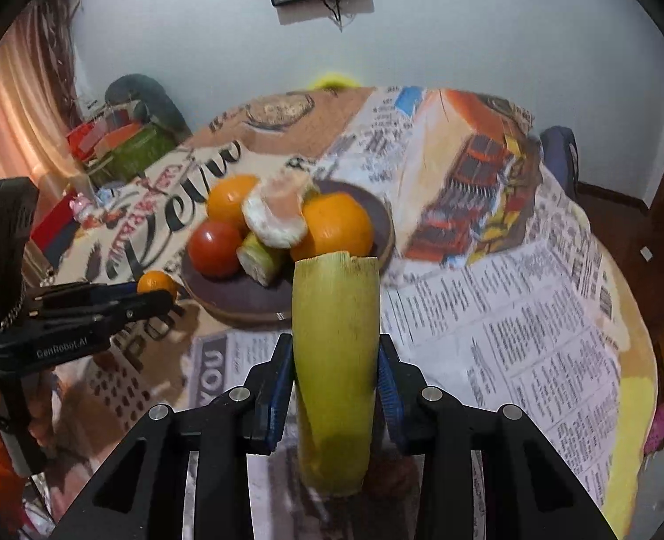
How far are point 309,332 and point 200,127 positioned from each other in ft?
5.367

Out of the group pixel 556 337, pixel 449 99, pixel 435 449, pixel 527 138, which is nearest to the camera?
pixel 435 449

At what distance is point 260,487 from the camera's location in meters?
0.115

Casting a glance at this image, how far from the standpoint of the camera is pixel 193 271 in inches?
8.52

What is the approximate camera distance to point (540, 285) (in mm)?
168

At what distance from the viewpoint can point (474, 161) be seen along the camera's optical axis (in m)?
0.282

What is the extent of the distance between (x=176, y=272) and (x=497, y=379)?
28.9 centimetres

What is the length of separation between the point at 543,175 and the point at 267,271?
36.8cm

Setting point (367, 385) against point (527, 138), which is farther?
point (527, 138)

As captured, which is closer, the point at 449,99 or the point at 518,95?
the point at 449,99

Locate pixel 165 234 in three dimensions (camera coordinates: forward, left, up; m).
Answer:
(0.297, 0.210, 0.046)

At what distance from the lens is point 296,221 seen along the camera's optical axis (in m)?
0.169

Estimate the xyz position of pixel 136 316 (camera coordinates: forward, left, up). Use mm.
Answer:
(143, 128, -30)

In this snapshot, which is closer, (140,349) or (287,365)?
(287,365)

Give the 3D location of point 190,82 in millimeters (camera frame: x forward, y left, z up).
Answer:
(1063, 758, 1014)

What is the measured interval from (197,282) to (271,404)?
0.166 metres

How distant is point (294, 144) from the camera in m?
0.388

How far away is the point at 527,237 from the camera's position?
19.8 centimetres

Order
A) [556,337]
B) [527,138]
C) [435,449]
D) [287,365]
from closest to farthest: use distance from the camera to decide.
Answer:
1. [435,449]
2. [287,365]
3. [556,337]
4. [527,138]

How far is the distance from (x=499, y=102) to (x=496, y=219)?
351 mm

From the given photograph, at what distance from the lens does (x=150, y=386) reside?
165 millimetres

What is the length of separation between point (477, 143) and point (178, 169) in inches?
18.52

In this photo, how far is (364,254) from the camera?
0.633 ft
